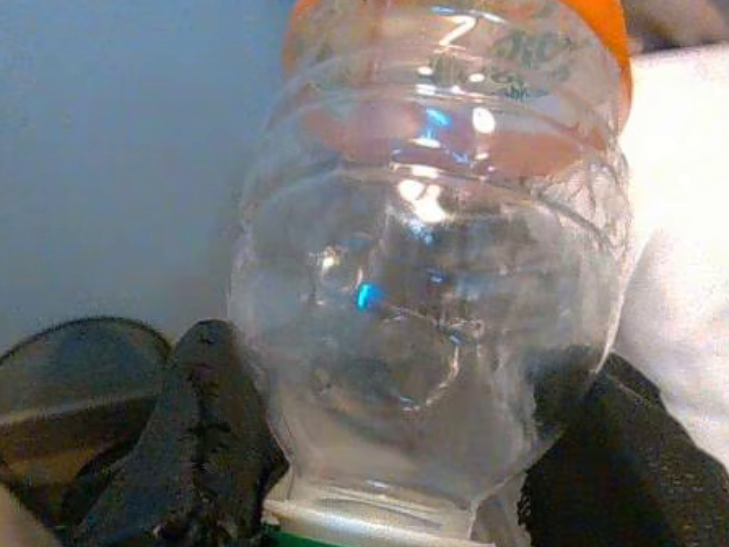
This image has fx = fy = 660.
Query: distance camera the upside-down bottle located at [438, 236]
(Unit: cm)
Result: 7.1
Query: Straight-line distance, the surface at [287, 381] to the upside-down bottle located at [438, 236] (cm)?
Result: 2.3
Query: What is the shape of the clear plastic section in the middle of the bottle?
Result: It is rounded and bulbous, narrowing towards the neck.
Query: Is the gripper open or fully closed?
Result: Open, with the fingers apart.
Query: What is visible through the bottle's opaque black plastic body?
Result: The body of the bottle is not opaque black; it is clear and transparent.
